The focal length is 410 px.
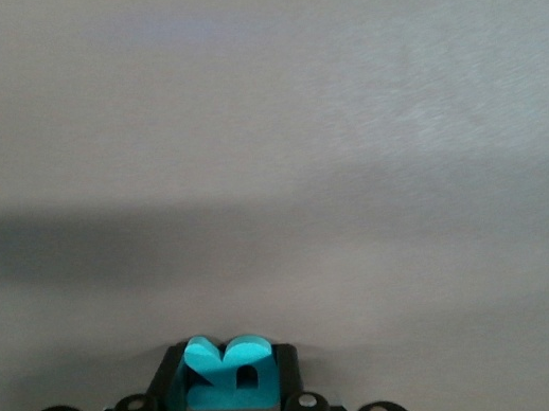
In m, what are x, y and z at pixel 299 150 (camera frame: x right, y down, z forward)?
(0.009, -0.020, 0.152)

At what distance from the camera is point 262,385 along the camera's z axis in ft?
0.48

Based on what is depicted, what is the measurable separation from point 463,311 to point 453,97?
0.08m

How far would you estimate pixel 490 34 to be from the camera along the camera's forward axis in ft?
0.48

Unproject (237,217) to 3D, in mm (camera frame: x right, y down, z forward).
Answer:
(-14, 5, 154)

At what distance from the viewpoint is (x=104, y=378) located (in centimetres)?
16.1

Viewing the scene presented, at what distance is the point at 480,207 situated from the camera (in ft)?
0.50

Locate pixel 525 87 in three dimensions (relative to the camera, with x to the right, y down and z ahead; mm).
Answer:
(89, -42, 149)

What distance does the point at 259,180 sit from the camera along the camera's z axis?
153 mm

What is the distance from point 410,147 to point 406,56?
0.106ft

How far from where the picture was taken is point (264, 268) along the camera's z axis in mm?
156

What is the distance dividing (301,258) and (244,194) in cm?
3.3

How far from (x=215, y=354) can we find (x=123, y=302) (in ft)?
0.14

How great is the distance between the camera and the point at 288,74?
0.491ft

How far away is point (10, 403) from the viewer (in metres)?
0.16

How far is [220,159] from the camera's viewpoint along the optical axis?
0.15 metres

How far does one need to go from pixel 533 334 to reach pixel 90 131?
0.18 m

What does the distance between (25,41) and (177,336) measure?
0.12m
